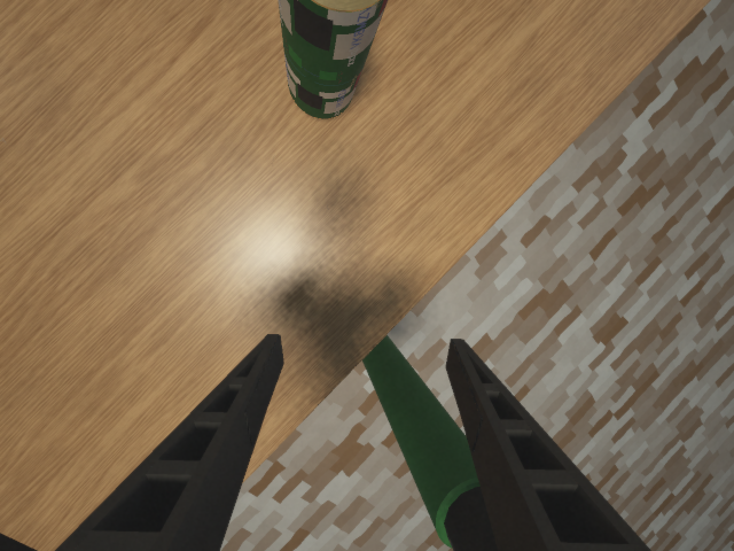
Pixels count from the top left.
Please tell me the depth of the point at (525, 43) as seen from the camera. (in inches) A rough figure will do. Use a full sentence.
The point at (525, 43) lies at roughly 11 in from the camera.
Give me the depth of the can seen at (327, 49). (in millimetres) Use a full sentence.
The can seen at (327, 49) lies at roughly 151 mm from the camera.
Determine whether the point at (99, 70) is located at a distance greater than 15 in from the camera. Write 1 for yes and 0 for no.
0
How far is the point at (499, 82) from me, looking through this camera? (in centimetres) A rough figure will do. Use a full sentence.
The point at (499, 82) has a depth from the camera of 27 cm.
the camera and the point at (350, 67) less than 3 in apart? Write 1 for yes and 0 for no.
0
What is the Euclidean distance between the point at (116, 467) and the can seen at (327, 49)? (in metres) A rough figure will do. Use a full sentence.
The actual distance between the point at (116, 467) and the can seen at (327, 49) is close to 0.36 m.
